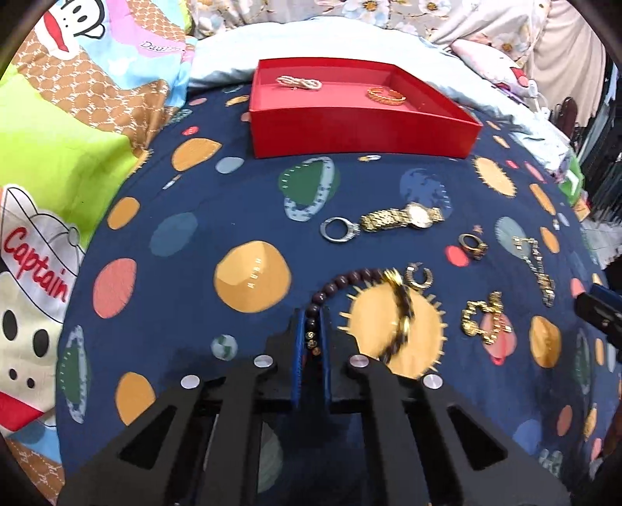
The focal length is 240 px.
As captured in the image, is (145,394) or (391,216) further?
(391,216)

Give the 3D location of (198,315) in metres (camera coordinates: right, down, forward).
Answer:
(-0.064, 0.036, 0.123)

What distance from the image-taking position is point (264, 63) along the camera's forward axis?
287 mm

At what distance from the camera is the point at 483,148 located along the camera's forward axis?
25.0 cm

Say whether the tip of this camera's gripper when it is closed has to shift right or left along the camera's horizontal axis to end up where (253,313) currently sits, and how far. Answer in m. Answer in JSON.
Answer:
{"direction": "left", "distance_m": 0.031}

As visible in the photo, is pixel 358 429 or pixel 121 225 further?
pixel 121 225

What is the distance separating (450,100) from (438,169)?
0.12m

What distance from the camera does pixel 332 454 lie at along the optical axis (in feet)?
0.28

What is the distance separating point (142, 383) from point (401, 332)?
15.3cm

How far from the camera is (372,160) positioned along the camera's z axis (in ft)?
0.64

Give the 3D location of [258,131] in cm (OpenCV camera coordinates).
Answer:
(-4.3, -9.9, 17.5)

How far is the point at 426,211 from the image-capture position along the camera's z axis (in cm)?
17.1

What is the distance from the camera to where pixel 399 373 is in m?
0.11

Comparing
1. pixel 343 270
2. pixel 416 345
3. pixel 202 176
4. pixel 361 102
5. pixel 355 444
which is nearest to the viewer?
pixel 355 444

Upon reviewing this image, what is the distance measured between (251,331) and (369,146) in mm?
183

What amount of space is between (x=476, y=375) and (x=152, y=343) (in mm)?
195

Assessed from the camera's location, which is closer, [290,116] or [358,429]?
[358,429]

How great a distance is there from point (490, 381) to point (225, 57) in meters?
0.60

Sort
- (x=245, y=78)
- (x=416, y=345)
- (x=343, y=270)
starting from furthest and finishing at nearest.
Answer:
(x=245, y=78)
(x=343, y=270)
(x=416, y=345)

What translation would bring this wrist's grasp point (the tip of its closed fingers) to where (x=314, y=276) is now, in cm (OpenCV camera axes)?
(0.3, -2.1, 1.0)

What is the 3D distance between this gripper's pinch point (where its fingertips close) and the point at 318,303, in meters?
0.008

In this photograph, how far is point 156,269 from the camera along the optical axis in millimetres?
138

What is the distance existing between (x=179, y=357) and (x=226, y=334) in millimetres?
32

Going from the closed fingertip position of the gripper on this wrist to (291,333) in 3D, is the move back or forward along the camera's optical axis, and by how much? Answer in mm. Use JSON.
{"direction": "back", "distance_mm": 35}

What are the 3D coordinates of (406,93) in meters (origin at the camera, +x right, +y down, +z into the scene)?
(0.155, -0.260, 0.304)

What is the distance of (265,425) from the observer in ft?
0.31

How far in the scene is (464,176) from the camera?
202 mm
